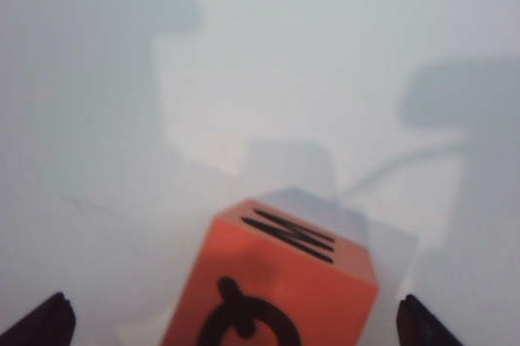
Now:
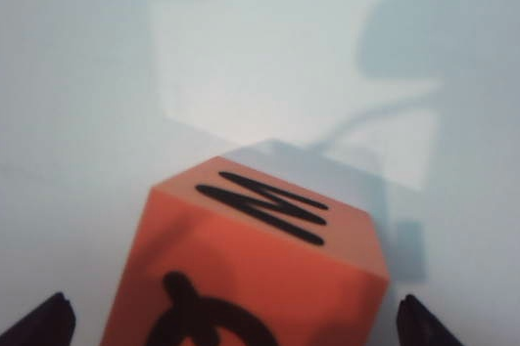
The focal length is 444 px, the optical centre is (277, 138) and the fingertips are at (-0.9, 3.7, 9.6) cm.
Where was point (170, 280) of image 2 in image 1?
[222, 283]
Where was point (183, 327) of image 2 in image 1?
[229, 319]
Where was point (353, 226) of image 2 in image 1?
[353, 253]
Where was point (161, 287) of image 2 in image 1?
[215, 289]
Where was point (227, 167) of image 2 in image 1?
[259, 207]
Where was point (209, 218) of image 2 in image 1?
[253, 239]
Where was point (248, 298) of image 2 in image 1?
[278, 298]
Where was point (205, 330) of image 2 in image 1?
[245, 321]
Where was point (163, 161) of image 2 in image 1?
[205, 202]
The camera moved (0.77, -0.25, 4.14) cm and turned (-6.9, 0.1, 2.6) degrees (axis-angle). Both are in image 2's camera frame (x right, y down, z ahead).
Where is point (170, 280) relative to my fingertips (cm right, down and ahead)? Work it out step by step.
Same point in image 1: (222, 283)
Lens distortion: small
Without the rotation = (222, 283) rotated by (6.9, -0.1, -2.6) degrees = (228, 228)
Disparity in x = 228 − 170 = 58 px
Pixels from centre = 228 − 277 = -49 px
Depth = (focal length × move right − pixels from centre × move ahead) ÷ disparity = (444 × 0.77 − (-49) × 4.14) ÷ 58 = (341.88 − (-202.86)) ÷ 58 = 544.74 ÷ 58 = 9.4 cm
Right of the camera = (x − centre x) × depth ÷ focal length = (170 − 277) × 9.4 ÷ 444 = -2.3 cm
Down from the camera = (y − centre y) × depth ÷ focal length = (280 − 138) × 9.4 ÷ 444 = 3.0 cm
From the fingertips = (right, down, depth) − fingertips = (-2.3, 3.0, 9.4) − (-0.9, 3.7, 9.6) = (-1.4, -0.7, -0.2) cm
Would the fingertips close on that exact spot? yes
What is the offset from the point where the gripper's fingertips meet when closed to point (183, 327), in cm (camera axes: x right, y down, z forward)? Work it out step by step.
Same point in image 1: (229, 319)
Lens distortion: small
Without the rotation = (229, 319) rotated by (6.9, -0.1, -2.6) degrees = (237, 261)
Disparity in y = 261 − 327 = -66 px
Pixels from centre = 261 − 138 = 123 px
Depth = (focal length × move down − pixels from centre × move ahead) ÷ disparity = (444 × (-0.25) − 123 × 4.14) ÷ (-66) = (-111 − 509.22) ÷ (-66) = -620.22 ÷ (-66) = 9.4 cm
Right of the camera = (x − centre x) × depth ÷ focal length = (183 − 277) × 9.4 ÷ 444 = -2.0 cm
Down from the camera = (y − centre y) × depth ÷ focal length = (327 − 138) × 9.4 ÷ 444 = 4.0 cm
From the fingertips = (right, down, depth) − fingertips = (-2.0, 4.0, 9.4) − (-0.9, 3.7, 9.6) = (-1.1, 0.3, -0.2) cm
Would the fingertips close on that exact spot? yes
